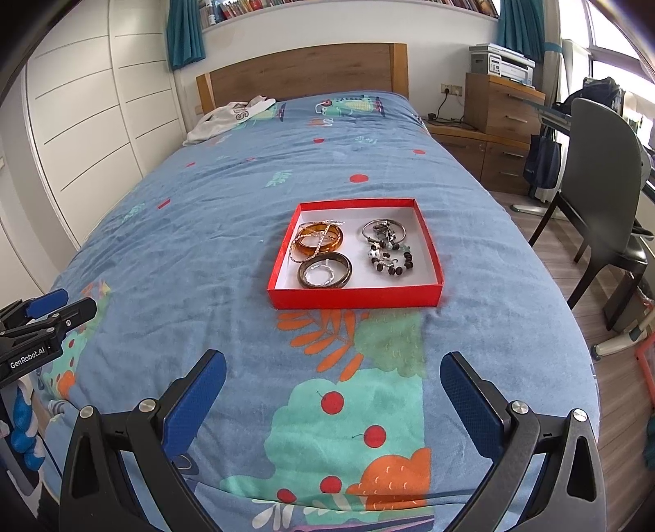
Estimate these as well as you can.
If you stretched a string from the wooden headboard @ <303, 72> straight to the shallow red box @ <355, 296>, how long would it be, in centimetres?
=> ~180.3 cm
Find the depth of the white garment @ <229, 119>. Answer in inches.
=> ~47.7 in
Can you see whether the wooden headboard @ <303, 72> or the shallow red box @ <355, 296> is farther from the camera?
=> the wooden headboard
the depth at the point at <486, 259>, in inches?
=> ~12.9 in
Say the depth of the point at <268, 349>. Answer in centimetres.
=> ~27.1 cm
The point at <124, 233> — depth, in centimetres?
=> ~50.7 cm
